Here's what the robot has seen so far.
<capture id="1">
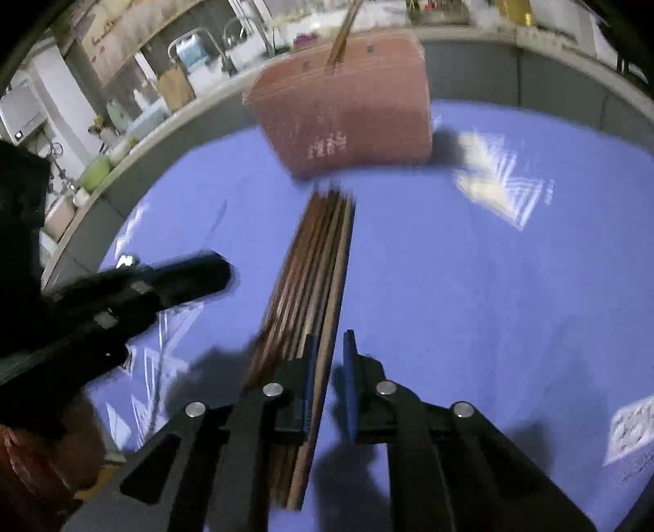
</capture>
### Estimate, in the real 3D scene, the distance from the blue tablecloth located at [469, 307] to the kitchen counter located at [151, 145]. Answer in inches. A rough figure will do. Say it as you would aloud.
Forty-three inches.

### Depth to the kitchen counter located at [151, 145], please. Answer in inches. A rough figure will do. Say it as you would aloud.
Twenty-seven inches.

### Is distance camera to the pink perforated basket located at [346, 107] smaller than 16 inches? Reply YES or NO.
YES.

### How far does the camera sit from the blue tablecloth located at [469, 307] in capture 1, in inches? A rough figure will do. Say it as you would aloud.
Five inches.

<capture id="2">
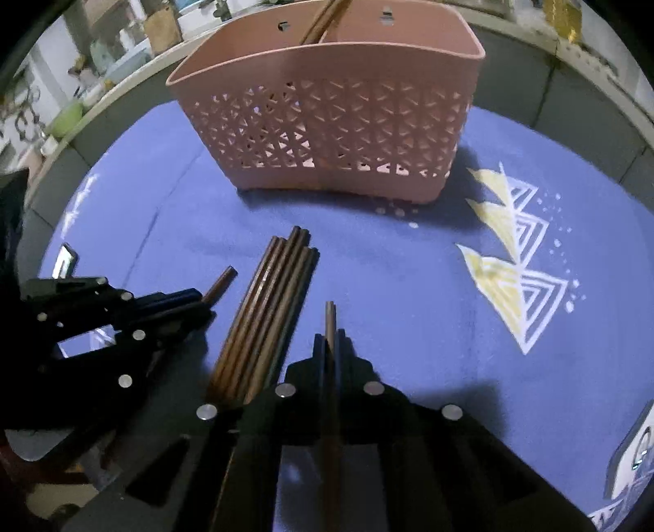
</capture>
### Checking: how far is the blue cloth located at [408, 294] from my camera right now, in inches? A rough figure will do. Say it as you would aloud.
Five inches.

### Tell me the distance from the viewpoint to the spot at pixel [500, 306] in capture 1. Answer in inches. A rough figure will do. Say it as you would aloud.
Five inches.

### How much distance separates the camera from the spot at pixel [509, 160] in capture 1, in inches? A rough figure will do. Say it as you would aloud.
Seven inches.

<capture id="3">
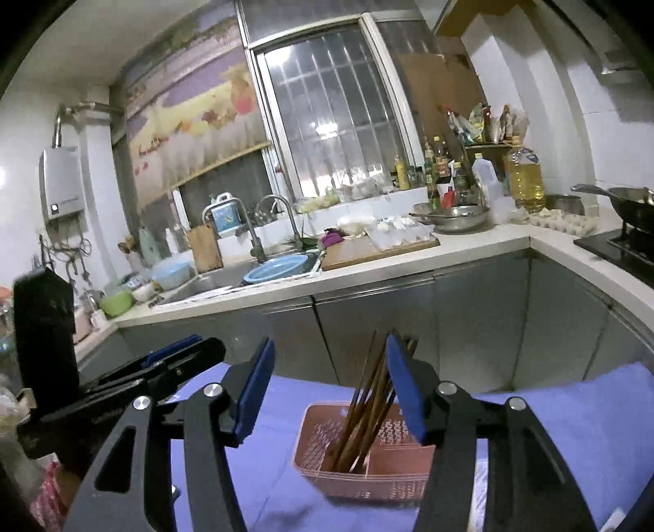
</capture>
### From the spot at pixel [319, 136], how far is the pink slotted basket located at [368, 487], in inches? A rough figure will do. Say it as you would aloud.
Fifty-nine inches.

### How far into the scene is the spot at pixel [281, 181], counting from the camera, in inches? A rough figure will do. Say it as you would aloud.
Forty-nine inches.

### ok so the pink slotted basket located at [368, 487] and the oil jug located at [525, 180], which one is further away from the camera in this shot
The oil jug.

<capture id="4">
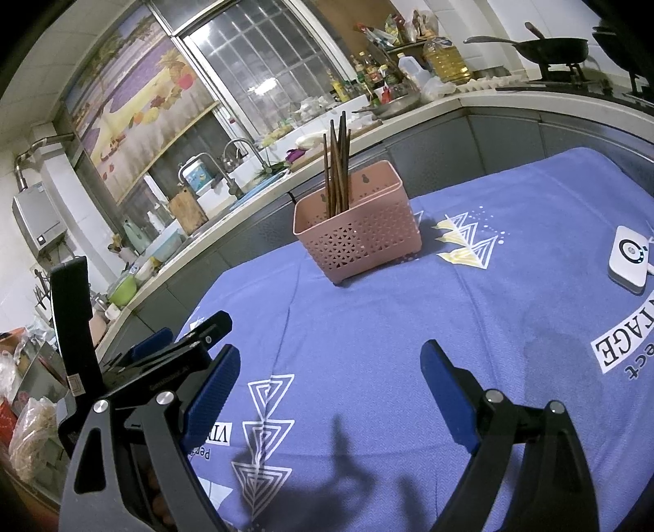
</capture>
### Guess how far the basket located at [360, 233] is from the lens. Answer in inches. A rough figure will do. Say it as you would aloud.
Thirteen inches.

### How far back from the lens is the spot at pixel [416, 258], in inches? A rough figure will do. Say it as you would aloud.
Fourteen inches.

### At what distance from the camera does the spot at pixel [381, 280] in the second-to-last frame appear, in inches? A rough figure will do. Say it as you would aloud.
Twenty-nine inches.

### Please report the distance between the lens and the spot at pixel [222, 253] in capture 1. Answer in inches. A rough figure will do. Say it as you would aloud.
Nine inches.

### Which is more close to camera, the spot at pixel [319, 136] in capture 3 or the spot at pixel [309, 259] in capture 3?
The spot at pixel [309, 259] in capture 3.

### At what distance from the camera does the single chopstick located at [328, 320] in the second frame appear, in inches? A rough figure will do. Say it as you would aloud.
Five inches.

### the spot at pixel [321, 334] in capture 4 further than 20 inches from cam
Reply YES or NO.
NO.

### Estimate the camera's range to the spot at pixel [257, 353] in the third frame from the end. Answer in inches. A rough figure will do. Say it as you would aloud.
Five inches.

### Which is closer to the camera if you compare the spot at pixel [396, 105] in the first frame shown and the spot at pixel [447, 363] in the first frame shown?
The spot at pixel [447, 363] in the first frame shown.

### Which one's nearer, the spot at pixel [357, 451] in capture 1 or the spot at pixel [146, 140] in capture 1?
The spot at pixel [357, 451] in capture 1.

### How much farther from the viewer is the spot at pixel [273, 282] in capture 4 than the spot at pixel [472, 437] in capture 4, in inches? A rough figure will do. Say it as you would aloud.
Eighteen inches.

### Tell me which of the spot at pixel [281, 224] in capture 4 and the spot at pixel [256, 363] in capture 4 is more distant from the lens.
The spot at pixel [281, 224] in capture 4.

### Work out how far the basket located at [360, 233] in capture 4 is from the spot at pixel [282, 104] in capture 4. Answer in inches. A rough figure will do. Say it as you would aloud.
Fifty-six inches.

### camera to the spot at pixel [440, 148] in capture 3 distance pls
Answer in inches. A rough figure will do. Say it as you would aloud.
Forty-one inches.

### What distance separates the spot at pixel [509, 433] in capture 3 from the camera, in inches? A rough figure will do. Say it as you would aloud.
Two inches.

